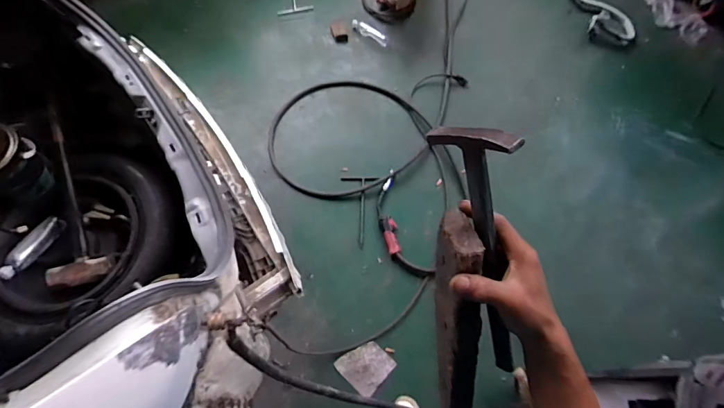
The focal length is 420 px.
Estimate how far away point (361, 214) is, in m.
1.61
